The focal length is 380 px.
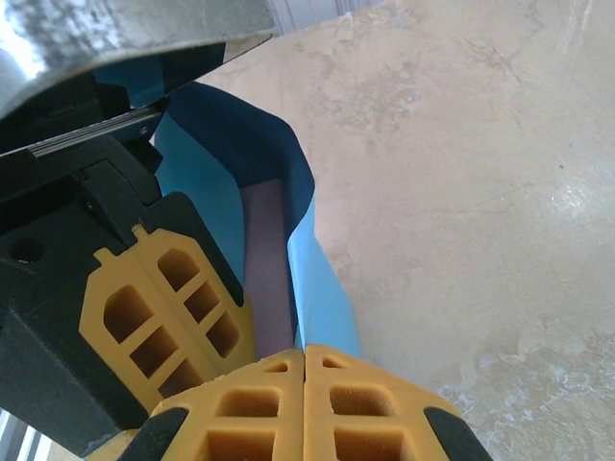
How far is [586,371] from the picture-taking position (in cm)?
22.4

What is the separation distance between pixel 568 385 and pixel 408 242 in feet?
0.450

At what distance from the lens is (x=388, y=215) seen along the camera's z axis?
1.067 feet

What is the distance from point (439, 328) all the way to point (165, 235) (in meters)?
0.217

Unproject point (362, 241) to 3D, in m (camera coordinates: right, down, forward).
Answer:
(0.048, 0.011, 0.318)

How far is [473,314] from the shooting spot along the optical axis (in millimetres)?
260

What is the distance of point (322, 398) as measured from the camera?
67 millimetres

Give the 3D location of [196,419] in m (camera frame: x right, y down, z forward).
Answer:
(-0.018, 0.031, 0.061)

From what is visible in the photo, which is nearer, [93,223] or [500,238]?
[93,223]

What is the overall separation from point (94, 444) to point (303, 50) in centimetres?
52.1

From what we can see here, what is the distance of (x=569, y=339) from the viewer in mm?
235

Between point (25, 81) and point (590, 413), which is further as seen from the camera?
point (590, 413)

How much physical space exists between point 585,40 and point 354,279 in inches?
13.41

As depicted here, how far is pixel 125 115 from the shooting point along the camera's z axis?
11.2cm

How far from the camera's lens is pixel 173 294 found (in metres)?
0.095

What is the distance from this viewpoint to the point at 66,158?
8.7cm

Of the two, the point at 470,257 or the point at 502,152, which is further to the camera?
the point at 502,152
